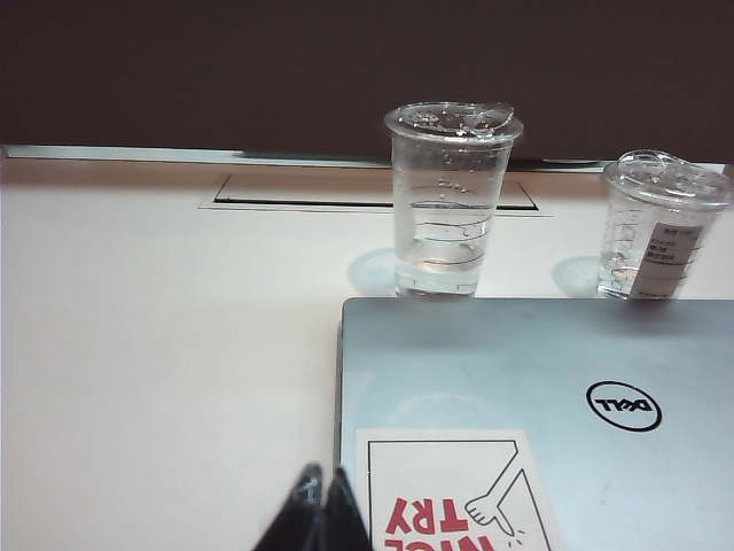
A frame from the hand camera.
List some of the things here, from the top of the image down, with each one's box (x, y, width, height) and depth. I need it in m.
- clear plastic cup: [385, 102, 138, 194]; 0.335 m
- clear plastic cup: [598, 150, 136, 148]; 0.363 m
- silver Dell laptop: [336, 298, 398, 253]; 0.298 m

